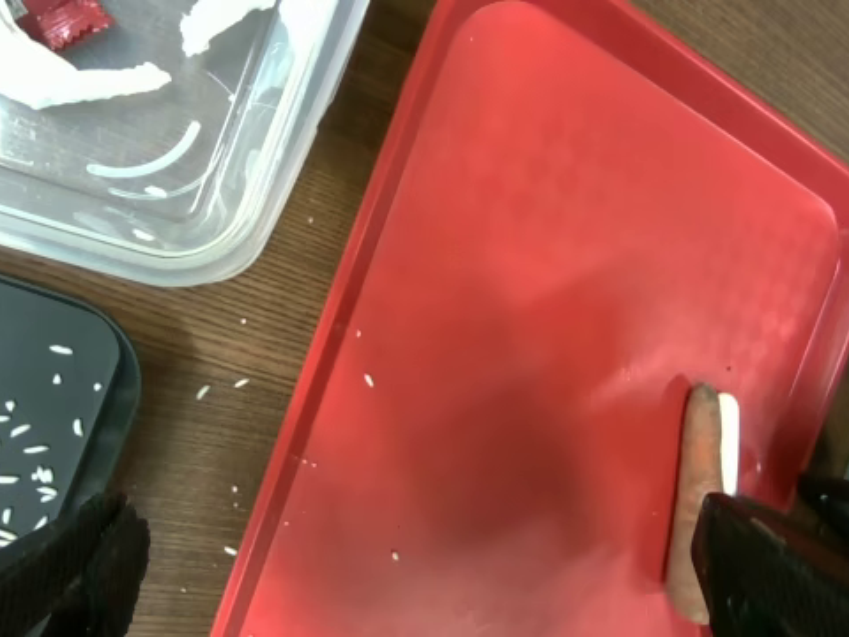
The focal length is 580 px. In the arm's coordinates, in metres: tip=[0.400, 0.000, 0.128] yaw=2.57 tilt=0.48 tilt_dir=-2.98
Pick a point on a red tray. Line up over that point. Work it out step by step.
Red tray: pixel (367, 376)
Spot straight below the gripper: (286, 358)
Offset right in the image ≈ 0.032 m
Offset up in the image ≈ -0.009 m
Image right, in the arm's axes = (cos(yaw), sin(yaw)) = (cos(2.57), sin(2.57)) = (-0.841, 0.541)
Image up, in the arm's axes = (-sin(yaw), cos(yaw)) = (-0.541, -0.841)
Move = offset right × image right + offset up × image up = 0.032 × (-0.841, 0.541) + (-0.009) × (-0.541, -0.841) = (-0.022, 0.025) m
New position = tip + move = (0.400, 0.000) + (-0.022, 0.025) = (0.378, 0.025) m
Distance to move = √((-0.022)² + 0.025²) = 0.033 m
Lined up before moving (within 0.02 m)? 0.033 ≥ 0.02, so no
